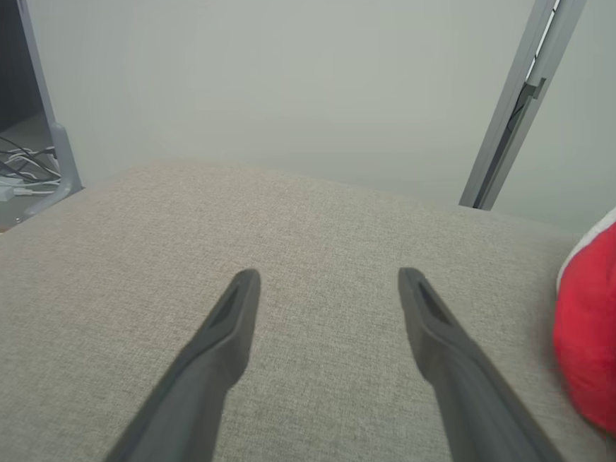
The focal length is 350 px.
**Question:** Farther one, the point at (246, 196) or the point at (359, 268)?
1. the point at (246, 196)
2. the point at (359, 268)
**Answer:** 1

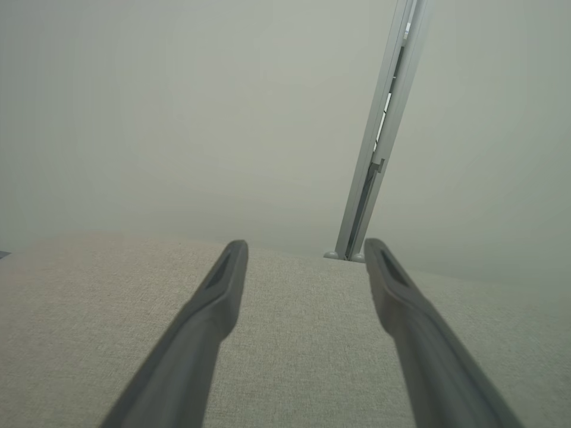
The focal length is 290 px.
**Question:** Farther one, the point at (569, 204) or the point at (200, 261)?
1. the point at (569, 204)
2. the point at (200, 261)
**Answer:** 1

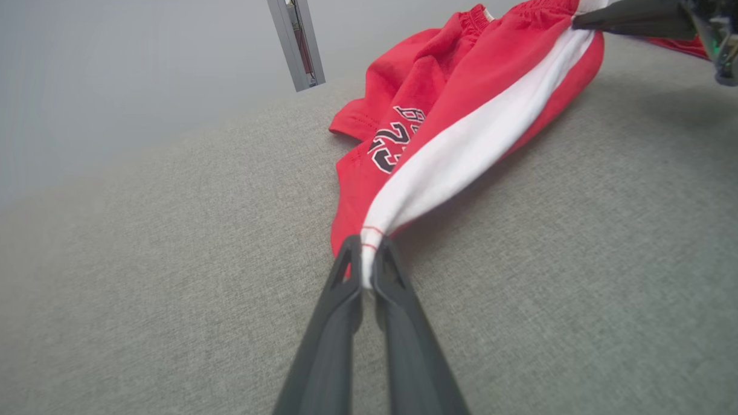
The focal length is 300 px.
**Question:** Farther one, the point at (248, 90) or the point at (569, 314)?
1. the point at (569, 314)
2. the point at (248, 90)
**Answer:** 2

